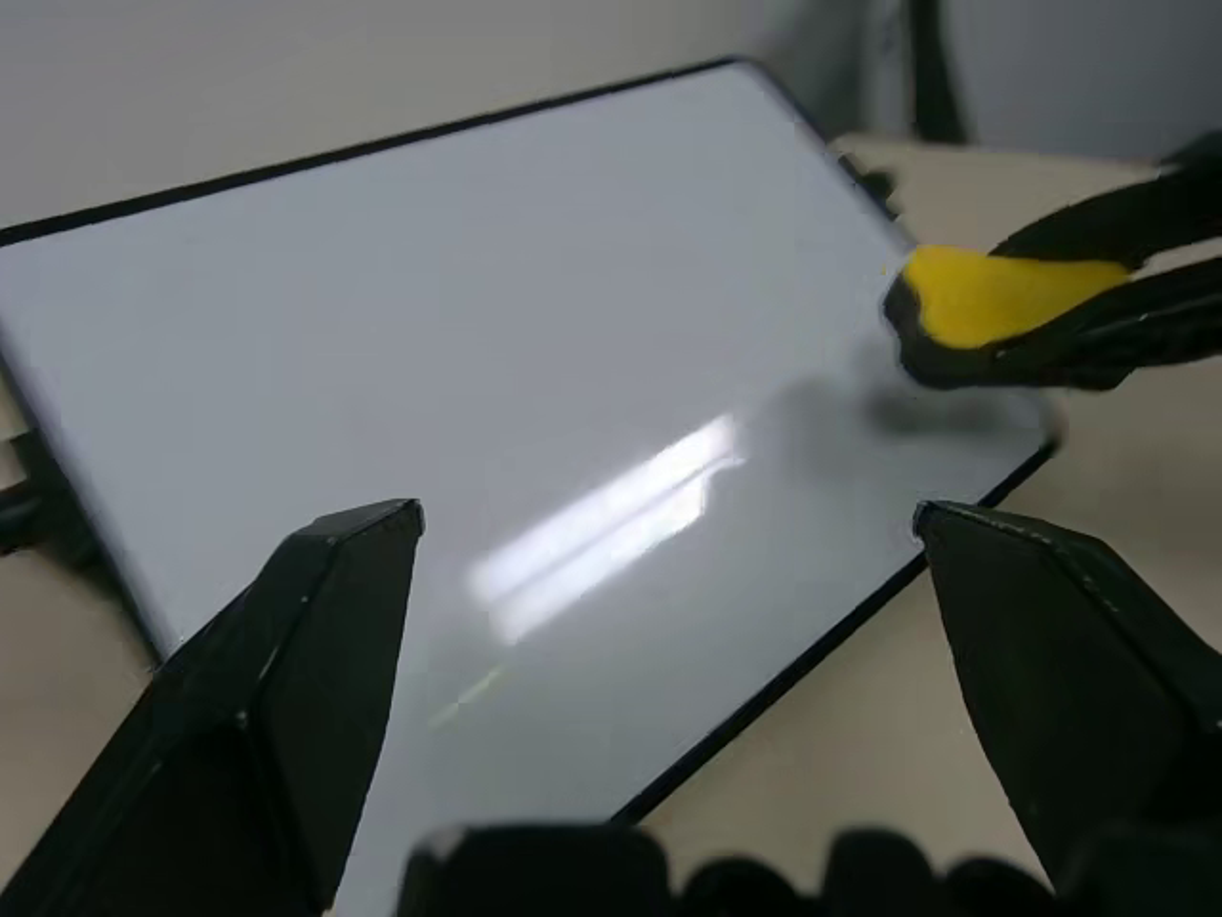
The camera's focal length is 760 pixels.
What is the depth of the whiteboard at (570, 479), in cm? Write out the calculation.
Actual size ≈ 19.1 cm
Endpoints: (352, 155), (728, 715)
Size in pixels = √((728 − 352)² + (715 − 155)²) = 675 px
Depth = focal length × actual size / size in pixels = 760 × 19.1 / 675 = 21.5 cm
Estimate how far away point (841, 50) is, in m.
0.826
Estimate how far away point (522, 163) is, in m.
0.246
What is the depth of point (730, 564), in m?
0.207
